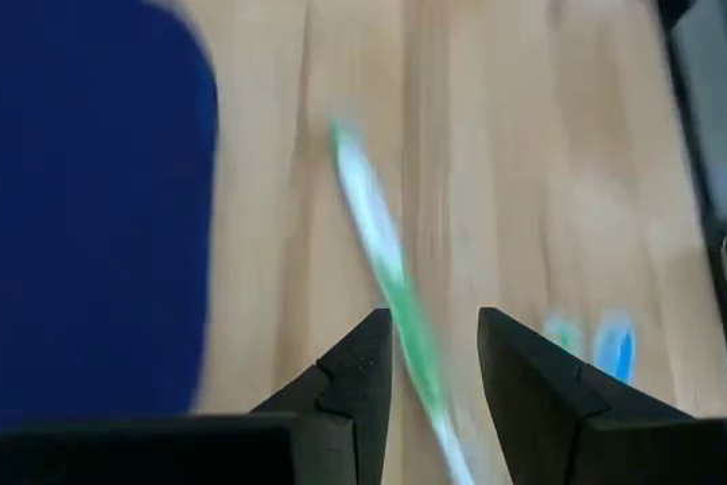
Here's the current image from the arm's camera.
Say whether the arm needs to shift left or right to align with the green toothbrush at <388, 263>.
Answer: That's left.
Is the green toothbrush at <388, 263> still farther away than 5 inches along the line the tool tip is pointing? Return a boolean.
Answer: False
